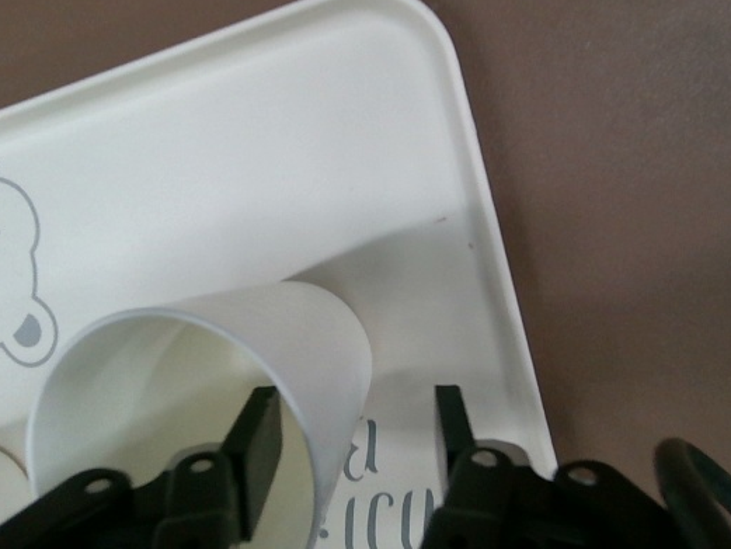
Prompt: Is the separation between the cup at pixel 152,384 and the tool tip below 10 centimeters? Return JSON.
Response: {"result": true}

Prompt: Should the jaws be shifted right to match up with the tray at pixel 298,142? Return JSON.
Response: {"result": false}

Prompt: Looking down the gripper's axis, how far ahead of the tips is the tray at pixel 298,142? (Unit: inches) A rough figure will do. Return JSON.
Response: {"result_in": 2}

